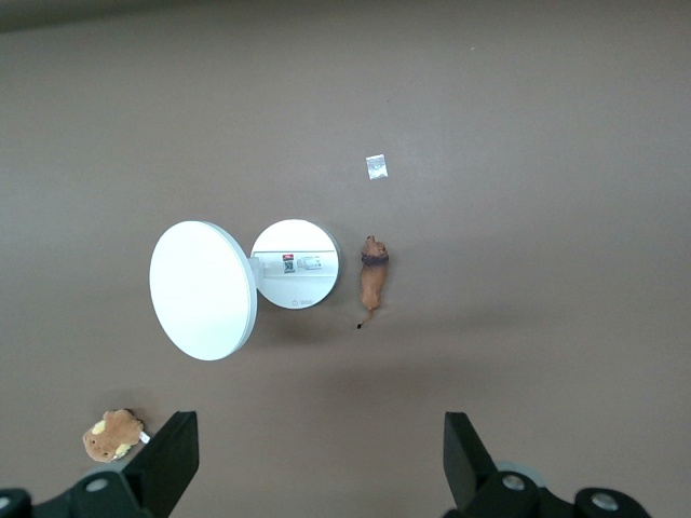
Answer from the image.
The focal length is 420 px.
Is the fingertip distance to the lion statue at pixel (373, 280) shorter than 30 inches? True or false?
True.
